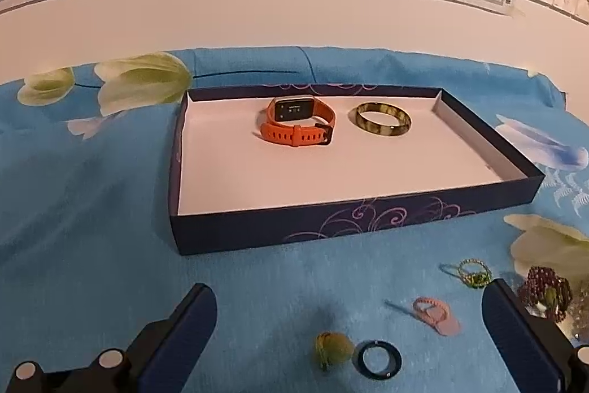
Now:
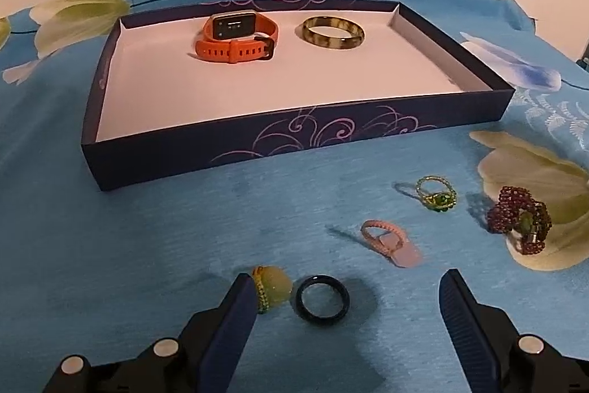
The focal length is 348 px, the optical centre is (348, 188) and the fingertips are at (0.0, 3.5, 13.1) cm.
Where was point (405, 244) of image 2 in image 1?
[448, 316]
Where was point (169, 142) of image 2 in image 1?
[249, 221]
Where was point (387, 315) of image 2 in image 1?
[431, 374]
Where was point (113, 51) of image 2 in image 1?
[183, 124]
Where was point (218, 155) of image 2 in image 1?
[290, 235]
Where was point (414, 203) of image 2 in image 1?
[456, 282]
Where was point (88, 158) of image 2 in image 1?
[173, 227]
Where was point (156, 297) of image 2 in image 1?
[234, 357]
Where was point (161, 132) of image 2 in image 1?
[245, 214]
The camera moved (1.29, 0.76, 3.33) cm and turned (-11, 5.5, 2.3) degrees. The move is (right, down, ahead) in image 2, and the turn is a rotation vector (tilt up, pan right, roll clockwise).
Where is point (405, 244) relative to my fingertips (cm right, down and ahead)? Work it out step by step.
In image 1: (448, 316)
Lens distortion: too large to triangulate
Depth: about 16.8 cm
Right of the camera = (x - centre x) * depth / focal length = (405 - 348) * 16.8 / 348 = 2.8 cm
Down from the camera = (y - centre y) * depth / focal length = (244 - 188) * 16.8 / 348 = 2.7 cm
Offset = (right, down, depth) - fingertips = (2.8, 2.7, 16.8) - (0.0, 3.5, 13.1) = (2.8, -0.8, 3.7) cm
Is that point where the fingertips would close? no
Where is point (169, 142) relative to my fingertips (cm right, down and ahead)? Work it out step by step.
In image 1: (249, 221)
Lens distortion: too large to triangulate
Depth: about 15.3 cm
Right of the camera: about -8.7 cm
Down from the camera: about -2.2 cm
Offset = (right, down, depth) - fingertips = (-8.7, -2.2, 15.3) - (0.0, 3.5, 13.1) = (-8.7, -5.7, 2.2) cm
Is that point where the fingertips would close? no
